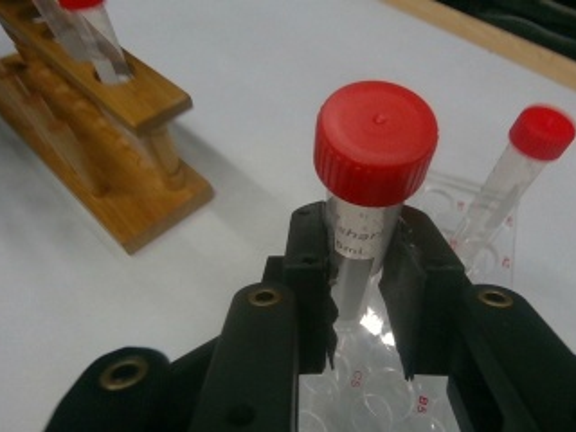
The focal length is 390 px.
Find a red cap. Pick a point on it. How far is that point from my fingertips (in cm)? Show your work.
Where the fingertips would meet: at (349, 238), depth ≈ 11.2 cm
Red cap: at (375, 125), depth ≈ 5.2 cm
Forward = object depth − fingertip depth = 5.2 − 11.2 = -6.0 cm
Right of the fingertips ≈ -0.1 cm
Down from the fingertips ≈ -1.9 cm
Total distance = √(forward² + right² + down²) = √((-6.0)² + (-0.1)² + (-1.9)²) = 6.3 cm
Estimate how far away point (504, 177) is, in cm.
16.5
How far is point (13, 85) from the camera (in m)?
0.230
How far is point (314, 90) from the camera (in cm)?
36.0
